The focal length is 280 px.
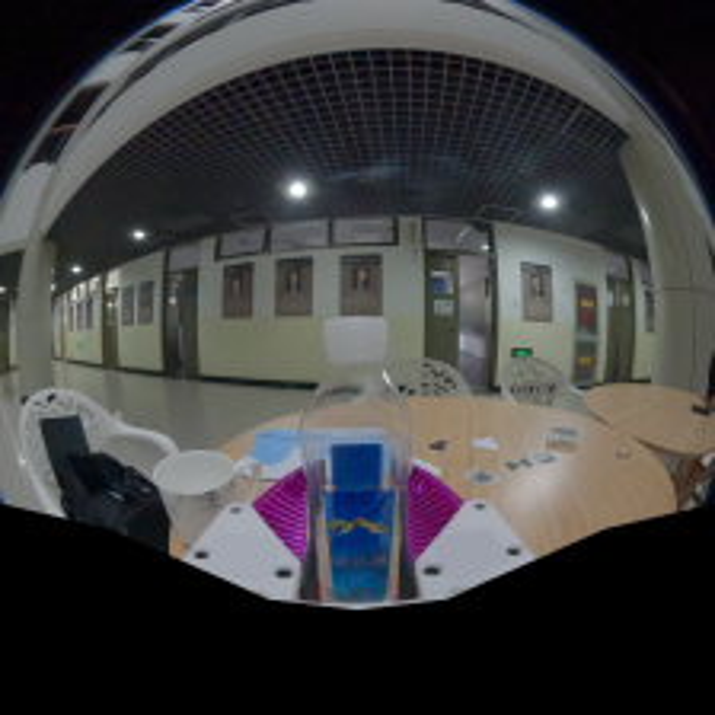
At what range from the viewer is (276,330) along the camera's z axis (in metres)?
4.523

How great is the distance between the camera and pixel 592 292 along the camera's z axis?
3.854 meters

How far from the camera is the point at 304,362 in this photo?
14.852 ft

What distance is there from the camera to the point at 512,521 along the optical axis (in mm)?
442

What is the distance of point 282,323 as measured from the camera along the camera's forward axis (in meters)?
4.500
